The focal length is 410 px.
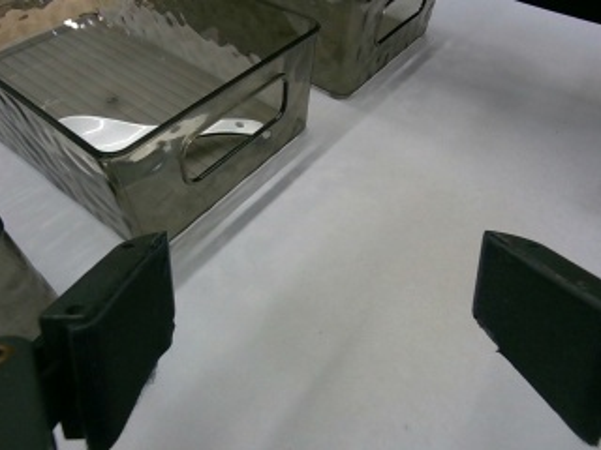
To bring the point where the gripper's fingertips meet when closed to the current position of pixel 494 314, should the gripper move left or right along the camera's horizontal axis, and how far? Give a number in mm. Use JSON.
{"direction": "right", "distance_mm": 37}

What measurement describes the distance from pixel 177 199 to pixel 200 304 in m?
0.06

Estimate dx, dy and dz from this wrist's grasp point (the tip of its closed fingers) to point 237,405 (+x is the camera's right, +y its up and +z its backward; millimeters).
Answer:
(-35, -73, -66)

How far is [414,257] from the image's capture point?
235mm

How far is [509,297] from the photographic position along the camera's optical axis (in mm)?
88

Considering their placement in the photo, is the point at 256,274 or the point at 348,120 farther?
the point at 348,120

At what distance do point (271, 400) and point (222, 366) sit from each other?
0.03 metres

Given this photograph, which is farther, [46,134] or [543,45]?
[543,45]

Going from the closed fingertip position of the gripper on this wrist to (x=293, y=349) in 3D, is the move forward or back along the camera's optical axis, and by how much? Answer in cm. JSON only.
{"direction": "forward", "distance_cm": 8.4}

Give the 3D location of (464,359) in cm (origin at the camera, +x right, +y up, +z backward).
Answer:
(8.0, -6.6, -20.0)

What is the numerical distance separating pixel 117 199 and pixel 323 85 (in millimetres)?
196

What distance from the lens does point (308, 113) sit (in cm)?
30.9

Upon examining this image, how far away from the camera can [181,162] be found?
0.649ft

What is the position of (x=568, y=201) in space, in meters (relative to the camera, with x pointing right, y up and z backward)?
(0.176, 0.015, -0.269)

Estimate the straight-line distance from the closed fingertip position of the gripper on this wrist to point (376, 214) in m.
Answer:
0.14

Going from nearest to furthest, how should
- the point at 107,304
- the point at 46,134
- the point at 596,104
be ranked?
the point at 107,304 < the point at 46,134 < the point at 596,104

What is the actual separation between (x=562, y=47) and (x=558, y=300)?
42.2cm

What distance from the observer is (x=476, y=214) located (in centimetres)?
25.7

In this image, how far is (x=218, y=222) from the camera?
241 mm

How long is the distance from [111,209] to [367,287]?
5.45 inches

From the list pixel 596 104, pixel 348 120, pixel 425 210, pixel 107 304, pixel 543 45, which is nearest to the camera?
pixel 107 304

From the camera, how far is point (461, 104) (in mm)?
328

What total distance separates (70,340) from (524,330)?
8.5 cm

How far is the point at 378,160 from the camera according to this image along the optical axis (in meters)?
0.28

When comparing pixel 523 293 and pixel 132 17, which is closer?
pixel 523 293

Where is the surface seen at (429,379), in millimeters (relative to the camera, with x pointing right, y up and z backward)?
(61, -73, -193)

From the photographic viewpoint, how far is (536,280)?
80 mm
